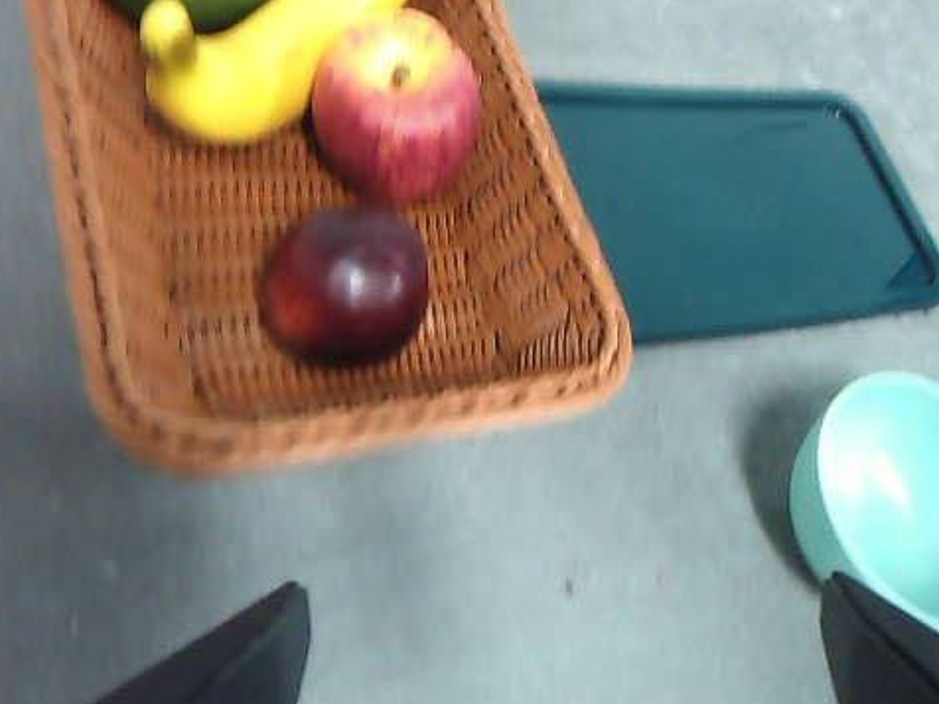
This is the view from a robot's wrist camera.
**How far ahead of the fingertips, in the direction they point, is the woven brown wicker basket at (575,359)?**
24.0 cm

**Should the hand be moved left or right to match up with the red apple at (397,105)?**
left

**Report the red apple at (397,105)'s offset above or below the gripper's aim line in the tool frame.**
up by 5.1 cm

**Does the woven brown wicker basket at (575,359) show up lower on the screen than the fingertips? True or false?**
false

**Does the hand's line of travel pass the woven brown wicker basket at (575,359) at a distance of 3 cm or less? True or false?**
false

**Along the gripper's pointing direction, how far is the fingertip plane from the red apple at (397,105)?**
26.8 cm

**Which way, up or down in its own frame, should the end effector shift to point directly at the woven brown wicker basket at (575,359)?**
down

